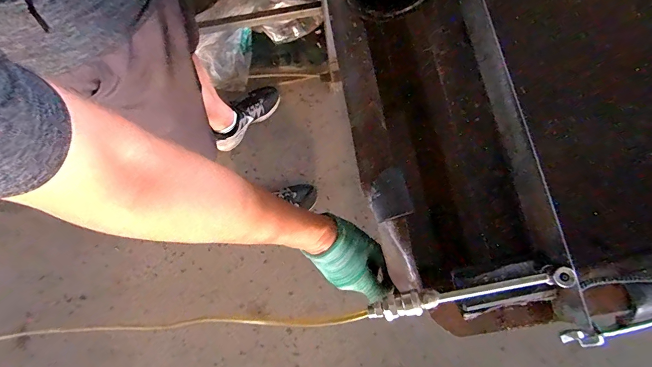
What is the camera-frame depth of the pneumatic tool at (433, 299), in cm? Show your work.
Opposite edges: (367, 312), (575, 273)
Physical span parallel to the image plane ≈ 19.0 cm
Span in the image = √((575 − 367)² + (312 − 273)²) = 212 px
Focal length ≈ 340 px
Distance from the camera = focal length × physical span / span in the image = 340 × 19.0 / 212 = 30.5 cm
